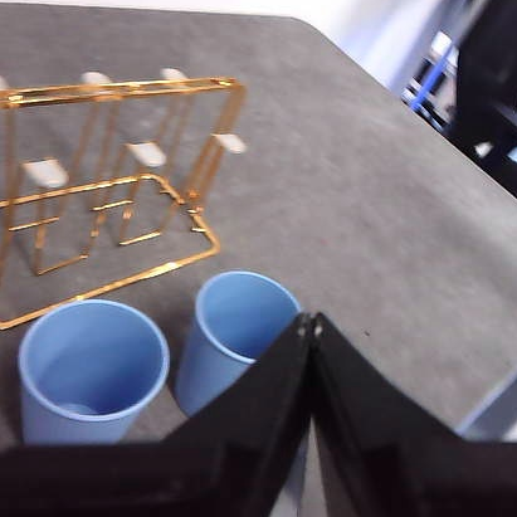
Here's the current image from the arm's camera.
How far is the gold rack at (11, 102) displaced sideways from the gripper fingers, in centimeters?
The lateral shift required before the jaws line up with the gold rack at (11, 102) is 19.6 cm left.
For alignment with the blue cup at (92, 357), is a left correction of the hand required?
Yes.
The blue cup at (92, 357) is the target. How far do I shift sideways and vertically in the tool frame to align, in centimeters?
The sideways and vertical offset from the gripper's axis to the blue cup at (92, 357) is 14.9 cm left and 15.6 cm down.
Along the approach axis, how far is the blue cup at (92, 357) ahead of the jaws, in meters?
The approach depth from the fingertips to the blue cup at (92, 357) is about 0.219 m.
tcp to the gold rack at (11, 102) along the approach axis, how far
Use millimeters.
Along where the gripper points, the separation between its tips and the gold rack at (11, 102) is 266 mm.
